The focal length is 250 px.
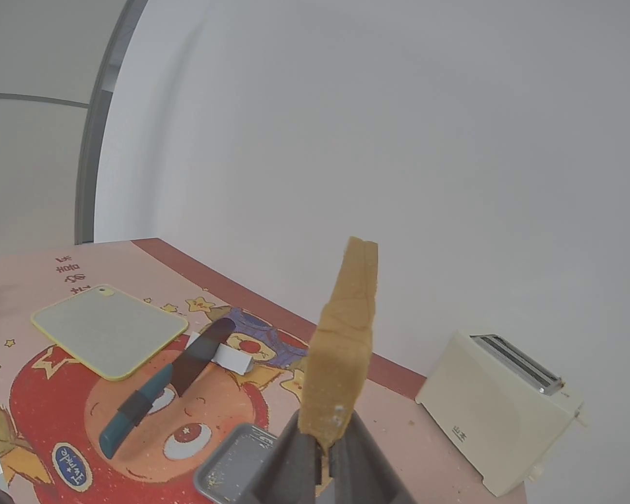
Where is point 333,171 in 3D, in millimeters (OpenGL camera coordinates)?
(38, 173, -535)

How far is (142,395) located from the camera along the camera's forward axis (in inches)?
8.48

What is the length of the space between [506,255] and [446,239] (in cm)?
11.5

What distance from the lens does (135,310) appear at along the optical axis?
16.96 inches

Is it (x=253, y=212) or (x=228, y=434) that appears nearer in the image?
(x=228, y=434)

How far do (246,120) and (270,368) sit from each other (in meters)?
0.61

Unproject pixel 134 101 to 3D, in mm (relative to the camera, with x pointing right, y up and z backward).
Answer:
(-847, 728, -963)

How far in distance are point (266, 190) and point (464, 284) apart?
1.607 ft

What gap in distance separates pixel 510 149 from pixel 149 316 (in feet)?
2.41

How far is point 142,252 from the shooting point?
2.340 feet

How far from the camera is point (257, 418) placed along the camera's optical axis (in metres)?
0.29

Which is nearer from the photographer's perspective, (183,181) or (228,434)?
(228,434)

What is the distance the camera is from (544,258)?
0.35m

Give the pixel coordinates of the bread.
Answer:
(340,347)

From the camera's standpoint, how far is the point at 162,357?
345 mm

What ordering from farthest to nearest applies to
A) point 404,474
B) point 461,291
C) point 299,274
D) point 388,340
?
point 299,274 > point 388,340 > point 461,291 > point 404,474

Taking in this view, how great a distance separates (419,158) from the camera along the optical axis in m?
0.45

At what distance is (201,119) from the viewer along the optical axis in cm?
72.4
